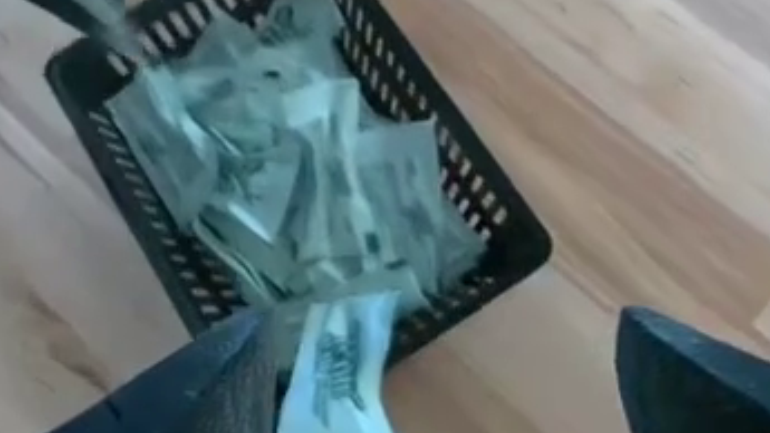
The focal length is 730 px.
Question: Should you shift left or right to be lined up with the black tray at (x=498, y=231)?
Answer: right

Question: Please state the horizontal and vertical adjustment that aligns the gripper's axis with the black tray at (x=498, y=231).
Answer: 2.6 centimeters to the right, 3.8 centimeters down

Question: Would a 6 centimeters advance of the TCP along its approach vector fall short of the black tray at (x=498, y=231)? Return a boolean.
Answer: true

